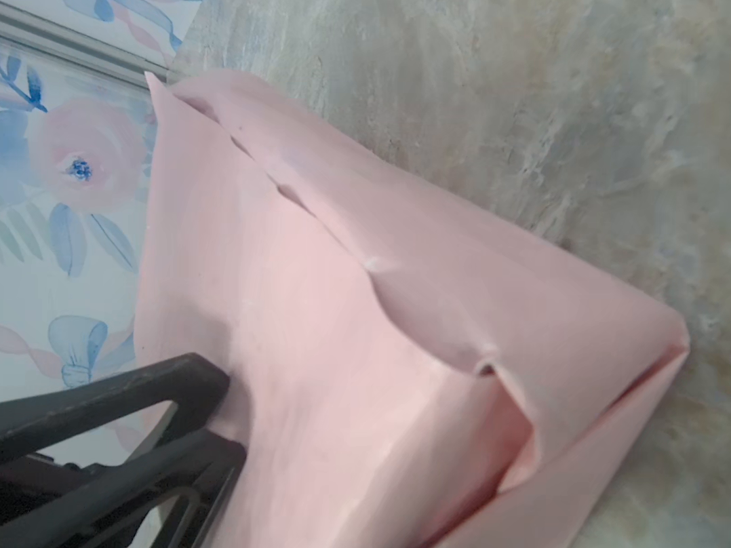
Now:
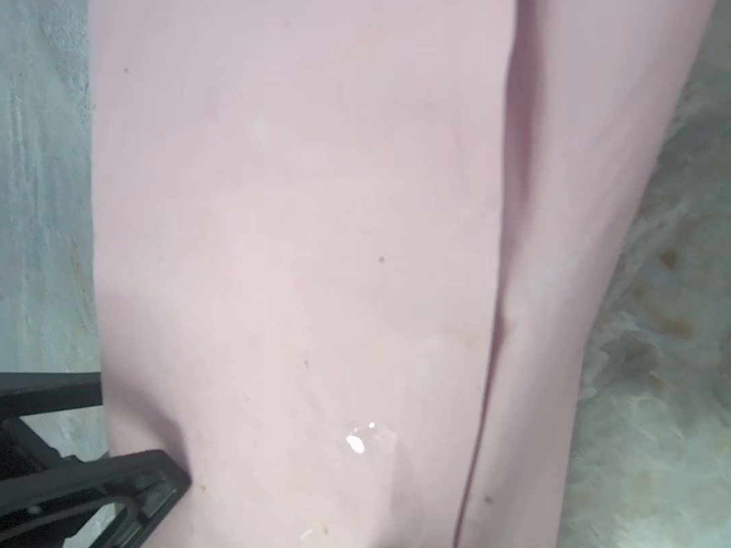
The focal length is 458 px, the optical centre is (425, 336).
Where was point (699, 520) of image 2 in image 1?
[647, 503]
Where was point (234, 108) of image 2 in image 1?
[213, 191]
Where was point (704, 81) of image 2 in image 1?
[559, 105]
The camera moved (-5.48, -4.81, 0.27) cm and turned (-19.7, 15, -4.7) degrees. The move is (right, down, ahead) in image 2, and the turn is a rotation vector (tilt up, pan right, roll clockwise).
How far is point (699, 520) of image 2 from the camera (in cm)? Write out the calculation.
Same point in image 1: (647, 503)
Lens distortion: small, but non-square pixels can throw off triangulation
Estimated depth ≈ 12.6 cm
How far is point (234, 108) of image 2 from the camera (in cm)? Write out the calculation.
Same point in image 1: (213, 191)
Lens distortion: small, but non-square pixels can throw off triangulation
Estimated depth ≈ 9.9 cm
